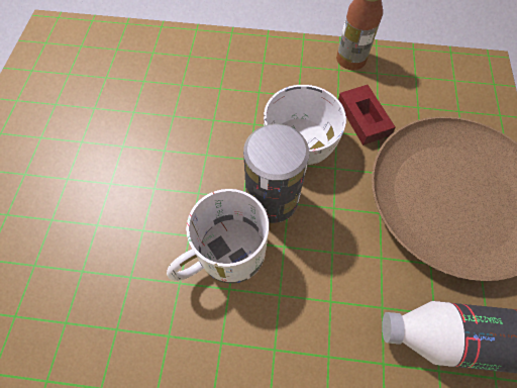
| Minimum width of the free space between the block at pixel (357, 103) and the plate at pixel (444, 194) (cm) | 0.7 |
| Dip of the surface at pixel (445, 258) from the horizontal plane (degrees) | 23 |
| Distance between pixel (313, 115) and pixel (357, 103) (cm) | 6.6 |
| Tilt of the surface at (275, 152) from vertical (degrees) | 90 |
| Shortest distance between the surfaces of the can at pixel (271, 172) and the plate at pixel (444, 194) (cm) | 8.9 |
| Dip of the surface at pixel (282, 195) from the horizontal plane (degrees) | 90 |
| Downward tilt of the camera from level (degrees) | 64 |
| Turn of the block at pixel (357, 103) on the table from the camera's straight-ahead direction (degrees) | 21 |
